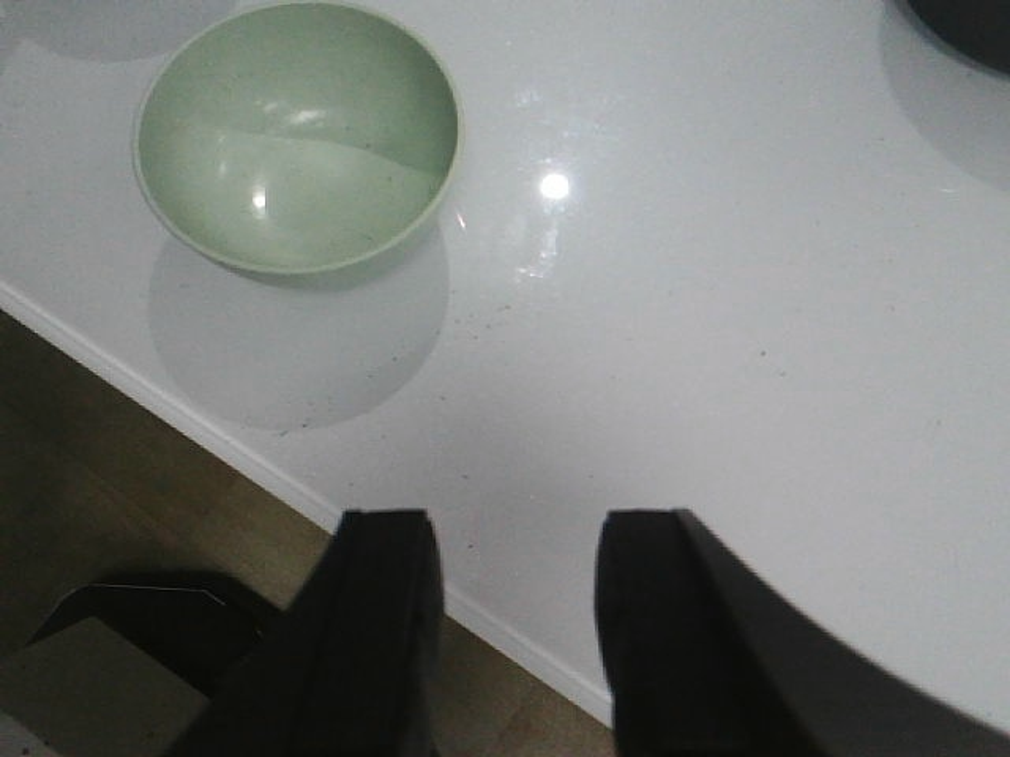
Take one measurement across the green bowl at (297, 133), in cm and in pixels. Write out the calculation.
Actual span ~ 12.8 cm
Edge pixels: (138, 139), (456, 139)
Apparent span = 456 - 138 = 318 px
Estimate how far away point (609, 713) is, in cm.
30.6
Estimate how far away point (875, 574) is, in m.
0.325
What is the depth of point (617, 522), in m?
0.106
